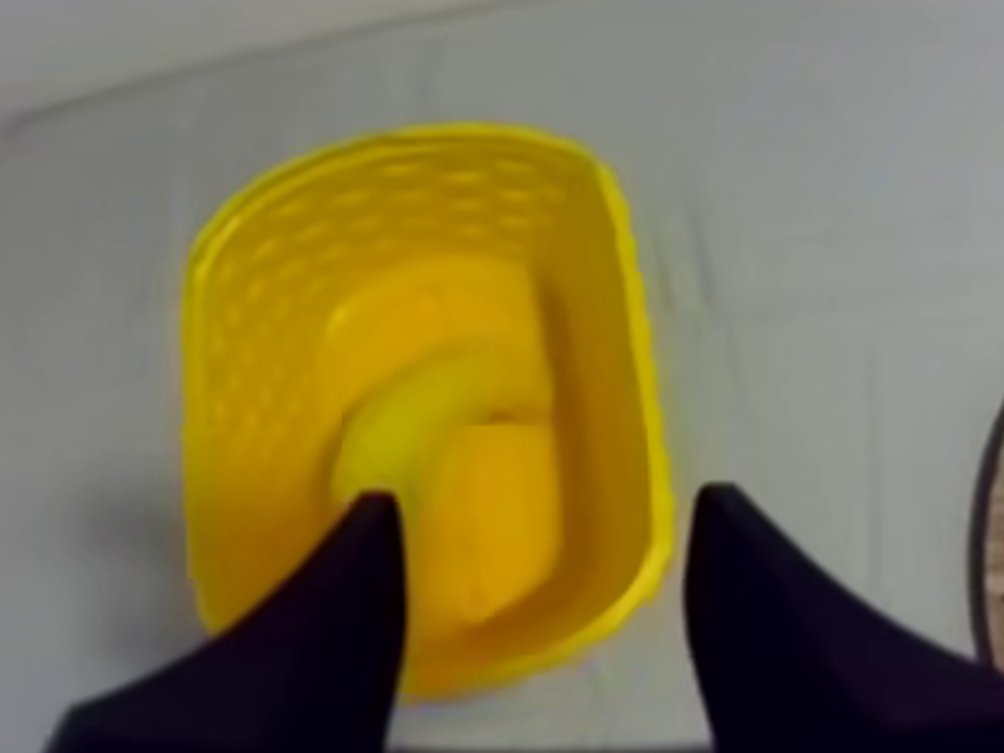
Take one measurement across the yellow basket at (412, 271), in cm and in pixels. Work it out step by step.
Physical size ~ 23.6 cm
Edges: (394, 132), (445, 694)
Size in the image = sqrt((445 - 394)**2 + (694 - 132)**2) = 564 px
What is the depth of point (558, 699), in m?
0.42
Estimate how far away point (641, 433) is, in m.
0.34
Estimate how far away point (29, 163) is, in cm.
54.7
